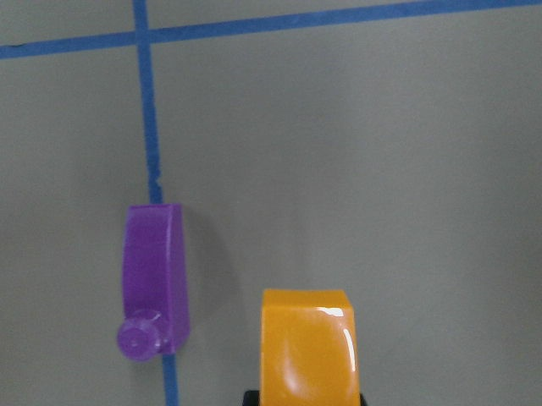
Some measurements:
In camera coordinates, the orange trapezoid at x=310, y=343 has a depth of 0.13 m.
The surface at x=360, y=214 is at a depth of 0.27 m.
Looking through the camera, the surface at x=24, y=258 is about 0.29 m away.
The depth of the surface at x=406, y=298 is 0.27 m.
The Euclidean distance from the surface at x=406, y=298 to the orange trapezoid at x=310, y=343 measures 0.16 m.
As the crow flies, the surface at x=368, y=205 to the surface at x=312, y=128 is 0.07 m.
